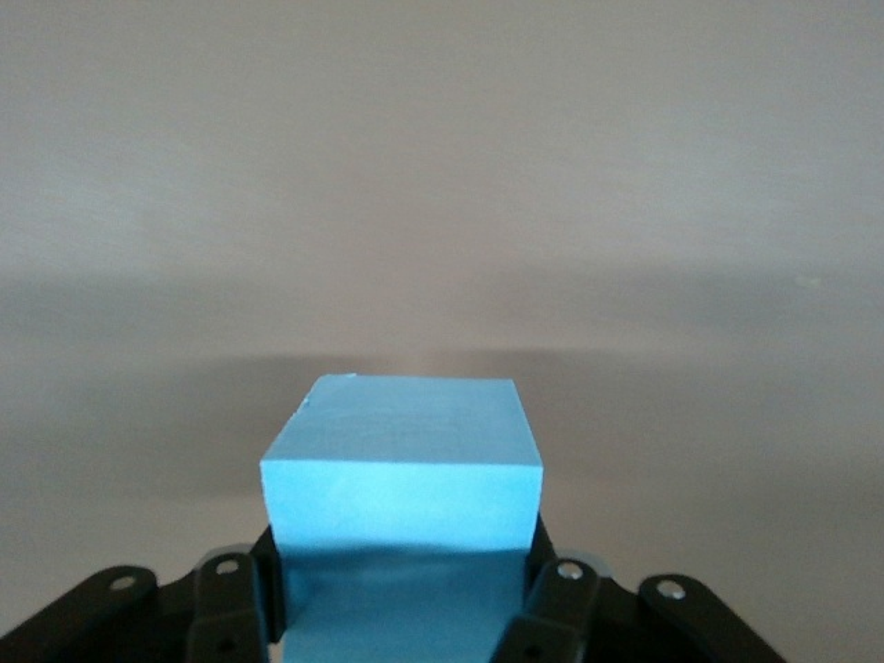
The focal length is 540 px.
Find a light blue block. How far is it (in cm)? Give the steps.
Pixel: (401, 479)
Opposite edges: (270, 517), (535, 517)
Span in the image = 535 − 270 = 265 px
True span ≈ 5.8 cm
Depth = focal length × true span / span in the image = 540 × 5.8 / 265 = 11.8 cm
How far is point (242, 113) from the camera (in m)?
0.25
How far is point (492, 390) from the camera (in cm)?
16.6
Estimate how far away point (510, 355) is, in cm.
27.1
